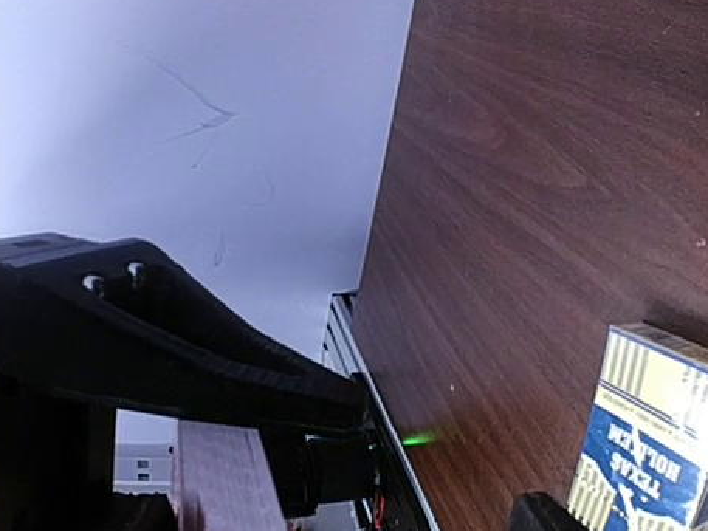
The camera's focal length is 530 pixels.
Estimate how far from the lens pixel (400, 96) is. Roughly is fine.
44 cm
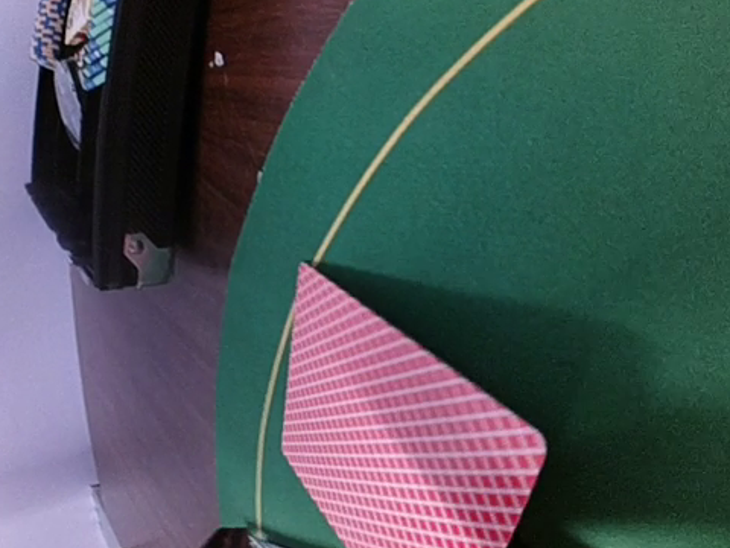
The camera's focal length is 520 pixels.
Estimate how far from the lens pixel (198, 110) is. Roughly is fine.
19 cm
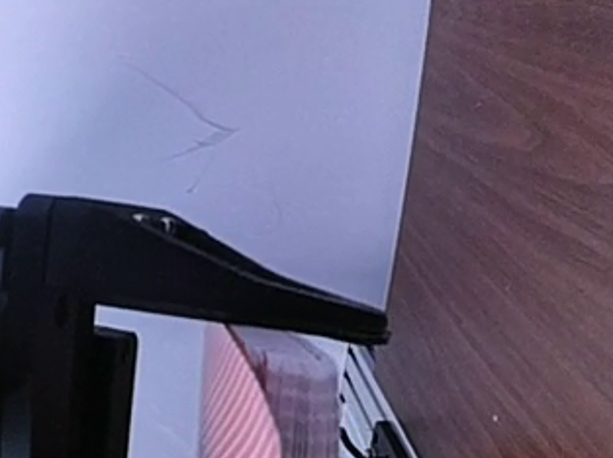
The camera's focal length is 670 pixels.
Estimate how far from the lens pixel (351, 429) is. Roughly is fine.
66 cm
